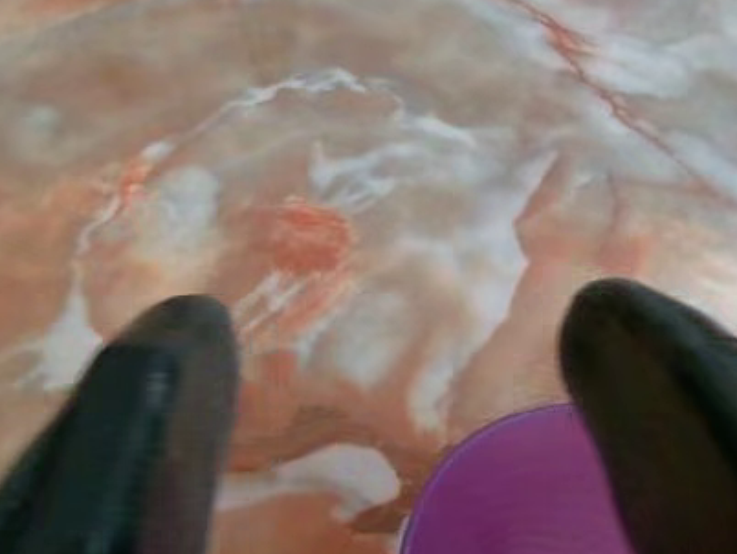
The distance between the camera and point column 530, row 92 comes out to 35.7 centimetres.
In terms of distance to the camera, between point column 558, row 17 and point column 275, row 252 the larger belongs to point column 558, row 17.
The real-world distance between point column 275, row 252 and point column 475, row 19 is approximately 19.7 centimetres.
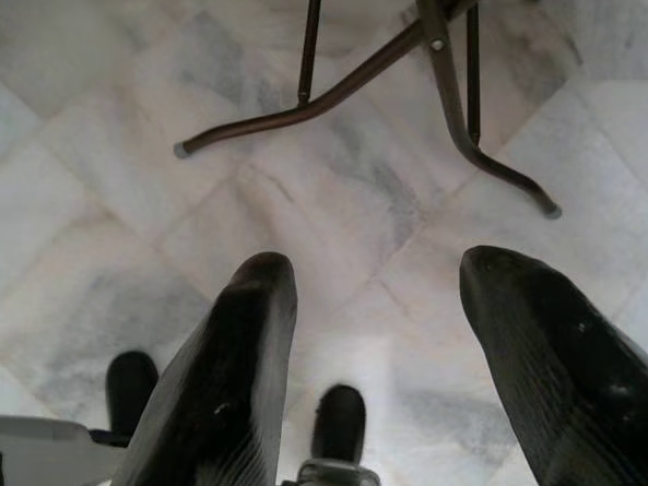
The distance between the camera and point column 622, row 247 comes out to 75.2 centimetres.
The real-world distance between point column 180, row 81 and point column 568, row 71 is approximately 74.3 centimetres.
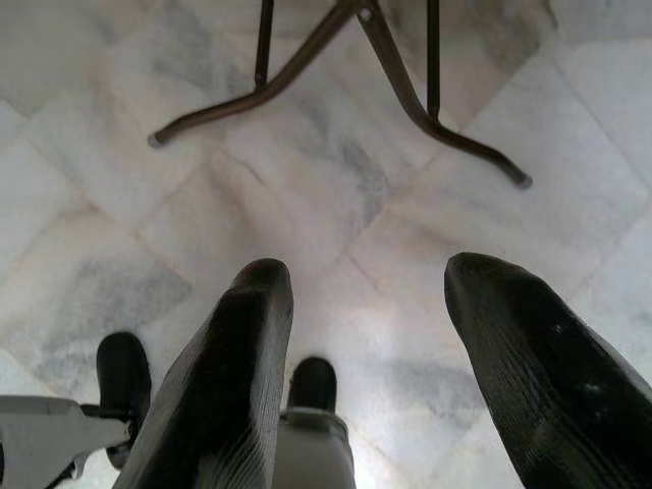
The distance between the camera and point column 532, row 229 comes out to 70.3 centimetres.
The real-world distance between point column 49, row 364 and point column 532, row 229 is approximately 81.0 centimetres.
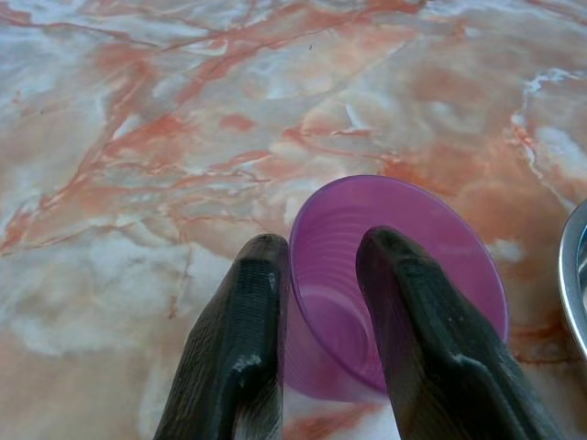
The distance between the camera and point column 58, row 420 comes out to 16.1 centimetres.
The real-world distance between point column 532, row 60 and point column 58, row 420 is approximately 45.7 centimetres.
